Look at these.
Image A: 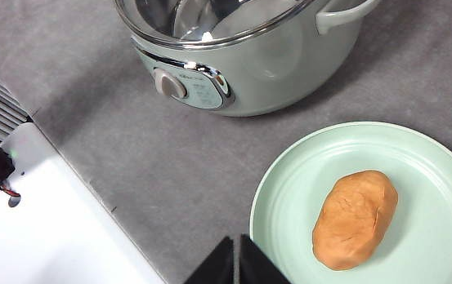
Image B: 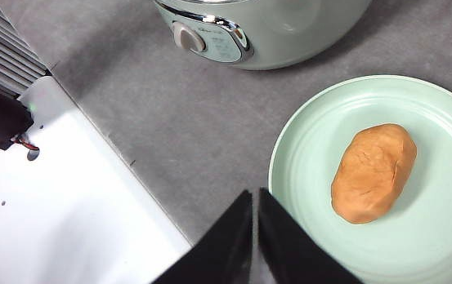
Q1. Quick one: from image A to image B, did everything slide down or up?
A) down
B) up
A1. B

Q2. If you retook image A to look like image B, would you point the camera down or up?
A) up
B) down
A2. B

